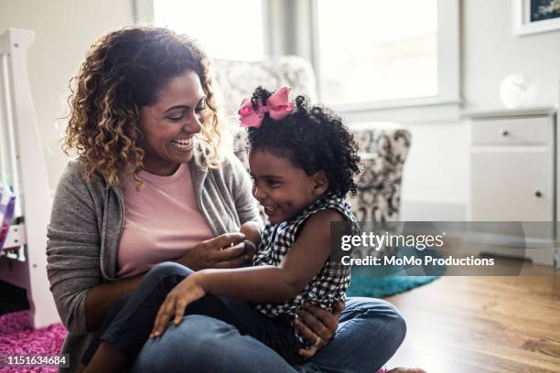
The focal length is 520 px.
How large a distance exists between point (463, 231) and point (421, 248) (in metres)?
0.39

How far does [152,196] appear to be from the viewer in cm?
120

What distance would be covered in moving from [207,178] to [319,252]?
0.41 metres

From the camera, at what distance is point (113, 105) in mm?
1125

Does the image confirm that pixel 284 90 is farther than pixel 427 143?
No

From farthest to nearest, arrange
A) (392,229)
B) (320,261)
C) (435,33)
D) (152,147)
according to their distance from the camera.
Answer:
(435,33), (392,229), (152,147), (320,261)

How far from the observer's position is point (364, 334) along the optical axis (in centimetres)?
115

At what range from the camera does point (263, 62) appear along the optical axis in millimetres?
2883

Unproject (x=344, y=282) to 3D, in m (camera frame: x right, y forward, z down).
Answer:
(0.14, 1.10, 0.21)

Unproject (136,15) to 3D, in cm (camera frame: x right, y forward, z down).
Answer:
(-79, 287, -94)

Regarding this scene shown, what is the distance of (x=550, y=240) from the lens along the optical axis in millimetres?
2439

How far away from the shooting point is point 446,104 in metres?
3.14

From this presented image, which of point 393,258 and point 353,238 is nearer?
point 353,238

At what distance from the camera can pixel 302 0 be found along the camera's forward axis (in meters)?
3.81

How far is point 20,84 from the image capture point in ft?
6.04

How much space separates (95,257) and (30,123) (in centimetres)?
98

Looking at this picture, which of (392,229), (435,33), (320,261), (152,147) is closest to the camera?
(320,261)

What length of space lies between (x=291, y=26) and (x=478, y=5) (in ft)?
4.67

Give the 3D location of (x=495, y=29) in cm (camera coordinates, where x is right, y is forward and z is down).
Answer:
(121, 291, -88)

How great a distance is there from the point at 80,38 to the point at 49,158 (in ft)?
2.08

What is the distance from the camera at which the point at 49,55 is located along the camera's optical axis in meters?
2.53

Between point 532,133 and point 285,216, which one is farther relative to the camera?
point 532,133

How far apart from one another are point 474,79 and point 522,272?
1.21 m
